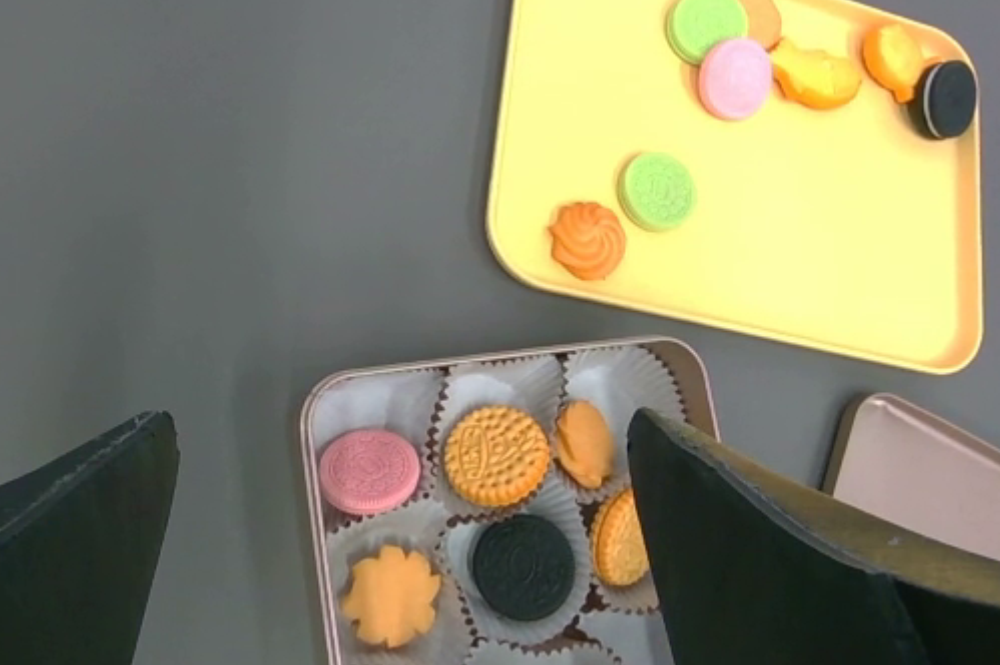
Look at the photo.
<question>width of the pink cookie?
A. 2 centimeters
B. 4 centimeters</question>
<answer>B</answer>
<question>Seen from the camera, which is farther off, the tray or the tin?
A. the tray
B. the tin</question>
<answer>A</answer>
